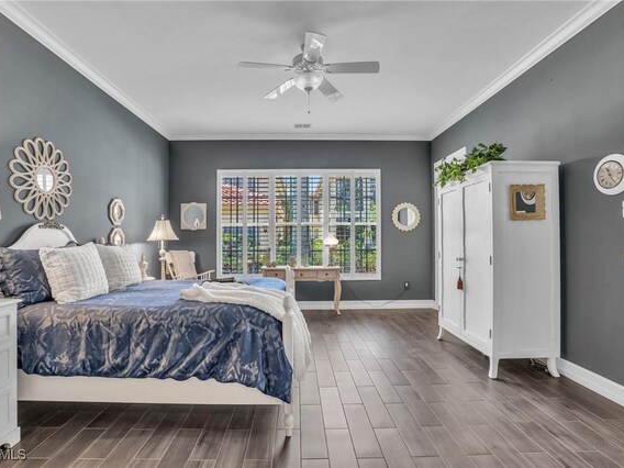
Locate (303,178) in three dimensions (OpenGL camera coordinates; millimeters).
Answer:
(-146, 945, -6366)

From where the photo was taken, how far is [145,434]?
227 cm

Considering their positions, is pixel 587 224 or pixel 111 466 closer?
pixel 111 466

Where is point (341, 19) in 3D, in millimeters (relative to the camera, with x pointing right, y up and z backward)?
(227, 1690, -2947)

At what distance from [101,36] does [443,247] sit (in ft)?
13.2

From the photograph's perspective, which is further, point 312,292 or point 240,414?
point 312,292

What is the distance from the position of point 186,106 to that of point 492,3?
11.7ft

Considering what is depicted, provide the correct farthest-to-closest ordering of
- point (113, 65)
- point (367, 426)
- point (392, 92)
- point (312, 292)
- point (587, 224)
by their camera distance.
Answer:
point (312, 292), point (392, 92), point (113, 65), point (587, 224), point (367, 426)

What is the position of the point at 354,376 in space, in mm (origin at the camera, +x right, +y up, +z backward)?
(362, -1228, -3234)

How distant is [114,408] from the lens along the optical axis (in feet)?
8.57

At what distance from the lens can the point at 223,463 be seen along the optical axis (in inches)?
78.3

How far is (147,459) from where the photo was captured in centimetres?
200

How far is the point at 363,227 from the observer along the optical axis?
6.43 m

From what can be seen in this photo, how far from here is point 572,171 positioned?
10.7 feet

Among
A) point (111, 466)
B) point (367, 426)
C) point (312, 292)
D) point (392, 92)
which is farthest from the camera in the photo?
point (312, 292)

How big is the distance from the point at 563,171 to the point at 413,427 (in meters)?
2.58

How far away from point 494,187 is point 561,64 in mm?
1242

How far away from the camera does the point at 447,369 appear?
3.42 m

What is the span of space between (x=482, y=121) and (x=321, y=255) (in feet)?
10.3

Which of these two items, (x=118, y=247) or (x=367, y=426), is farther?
(x=118, y=247)

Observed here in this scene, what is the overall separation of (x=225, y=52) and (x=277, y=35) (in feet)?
1.85

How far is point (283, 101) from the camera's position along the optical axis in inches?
184

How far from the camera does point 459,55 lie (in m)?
3.57
